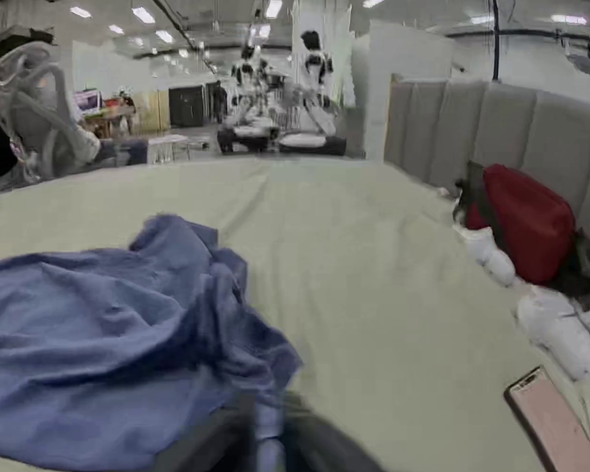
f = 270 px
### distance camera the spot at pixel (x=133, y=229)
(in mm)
418 mm.

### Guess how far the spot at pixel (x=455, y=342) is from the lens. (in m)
0.238 m.

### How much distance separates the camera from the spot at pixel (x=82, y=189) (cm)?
66.0 cm.

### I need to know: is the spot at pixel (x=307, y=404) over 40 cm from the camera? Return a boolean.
False

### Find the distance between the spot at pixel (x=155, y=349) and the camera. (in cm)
17.1 cm.

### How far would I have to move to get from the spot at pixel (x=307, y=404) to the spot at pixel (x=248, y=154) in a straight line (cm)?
357.4 cm.

